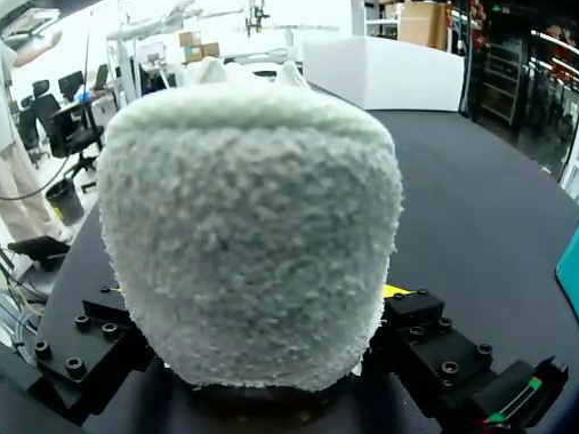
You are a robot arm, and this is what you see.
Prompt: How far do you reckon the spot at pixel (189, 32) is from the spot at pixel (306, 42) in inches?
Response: About 149.6 inches, straight-line.

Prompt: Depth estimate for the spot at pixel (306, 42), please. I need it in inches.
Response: About 22.4 inches from the camera.

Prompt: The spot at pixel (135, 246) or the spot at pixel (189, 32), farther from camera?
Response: My answer is the spot at pixel (189, 32).

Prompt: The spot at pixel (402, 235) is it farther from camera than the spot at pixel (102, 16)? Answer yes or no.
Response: no

